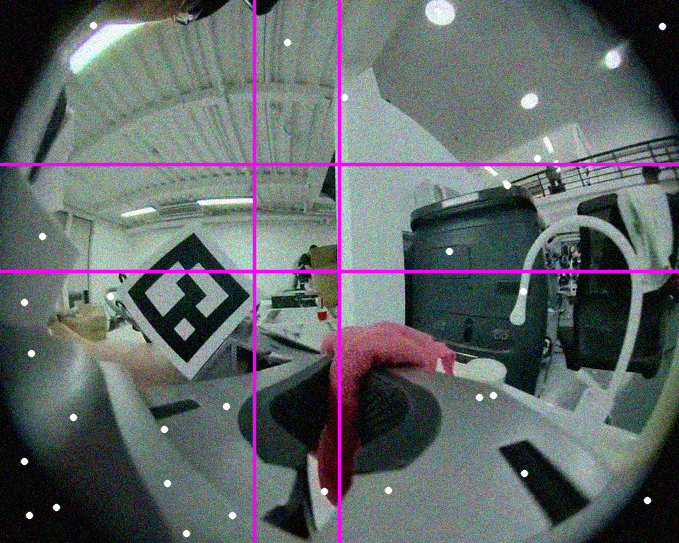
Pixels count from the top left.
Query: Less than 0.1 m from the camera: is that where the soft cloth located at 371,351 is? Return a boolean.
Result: true
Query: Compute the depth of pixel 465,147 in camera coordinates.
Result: The range from the camera to pixel 465,147 is 3.29 m.
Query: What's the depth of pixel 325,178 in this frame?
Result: The image puts pixel 325,178 at a depth of 2.54 m.
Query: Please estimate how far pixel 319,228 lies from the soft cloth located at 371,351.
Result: The vector from pixel 319,228 to the soft cloth located at 371,351 has a length of 4.11 m.
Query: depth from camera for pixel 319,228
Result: The range from the camera to pixel 319,228 is 3.97 m.
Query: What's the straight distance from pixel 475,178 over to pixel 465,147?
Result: The actual distance between pixel 475,178 and pixel 465,147 is close to 1.06 m.
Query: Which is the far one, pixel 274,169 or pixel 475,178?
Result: Out of pixel 274,169 and pixel 475,178, the one further from the camera is pixel 475,178.
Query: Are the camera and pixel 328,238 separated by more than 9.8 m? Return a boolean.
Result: false
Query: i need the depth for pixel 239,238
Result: The estimated depth of pixel 239,238 from the camera is 3.55 m.
